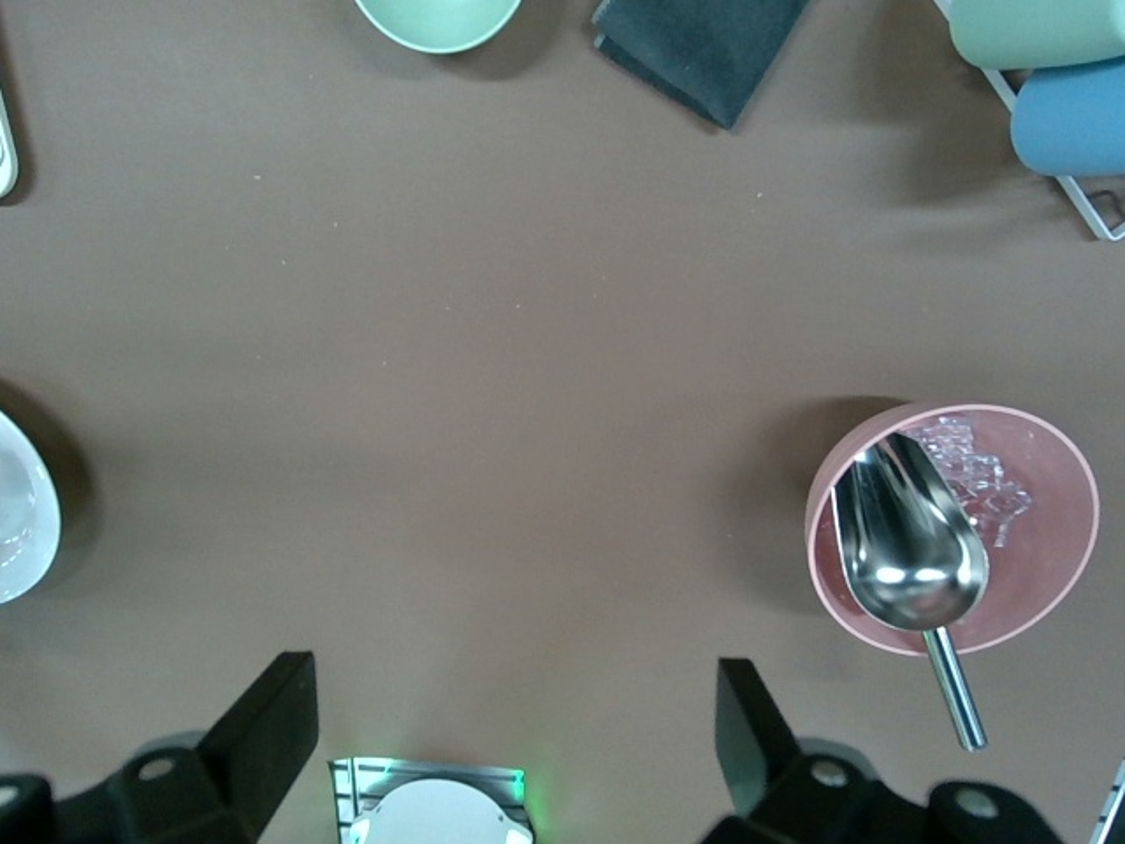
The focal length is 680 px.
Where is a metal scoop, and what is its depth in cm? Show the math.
Location: (911, 552)
Edges: (886, 623), (986, 558)
Size in the image = sqrt((986 - 886)**2 + (623 - 558)**2) = 119 px
Real size ~ 8.4 cm
Depth = focal length * real size / size in the image = 680 * 8.4 / 119 = 48.0 cm
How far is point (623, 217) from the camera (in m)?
0.51
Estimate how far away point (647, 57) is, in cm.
45.0
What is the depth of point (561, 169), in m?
0.50
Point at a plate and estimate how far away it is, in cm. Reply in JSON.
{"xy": [29, 500], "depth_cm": 58.8}
